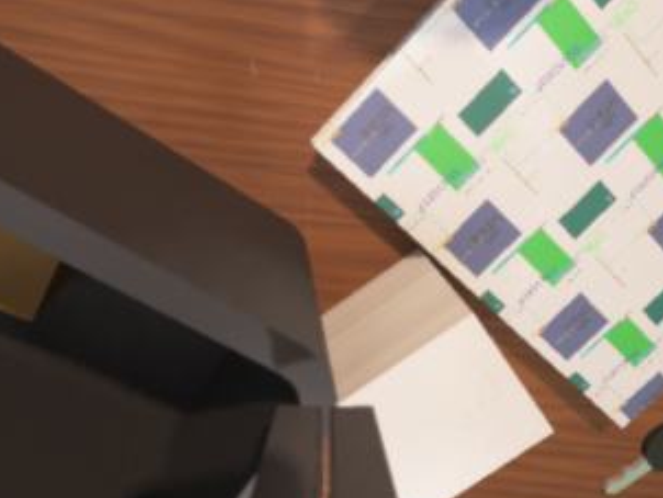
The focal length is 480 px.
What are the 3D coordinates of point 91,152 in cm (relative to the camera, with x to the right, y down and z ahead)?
(-5.7, -2.3, 11.3)

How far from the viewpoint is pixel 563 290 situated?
18.4cm

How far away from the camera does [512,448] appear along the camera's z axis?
0.15m

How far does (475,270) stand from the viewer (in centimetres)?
17.6

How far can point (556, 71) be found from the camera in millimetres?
154

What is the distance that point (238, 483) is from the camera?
11.1cm

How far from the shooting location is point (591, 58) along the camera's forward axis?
15.4 centimetres

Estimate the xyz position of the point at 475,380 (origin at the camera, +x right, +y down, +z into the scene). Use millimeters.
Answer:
(42, 37, 144)

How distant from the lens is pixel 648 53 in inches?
6.11

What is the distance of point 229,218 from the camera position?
0.14 m

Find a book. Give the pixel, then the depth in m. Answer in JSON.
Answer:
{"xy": [589, 145], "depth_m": 0.164}

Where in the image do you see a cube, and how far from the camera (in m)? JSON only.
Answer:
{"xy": [429, 382], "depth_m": 0.142}

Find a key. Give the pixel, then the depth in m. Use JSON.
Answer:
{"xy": [657, 455], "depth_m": 0.231}
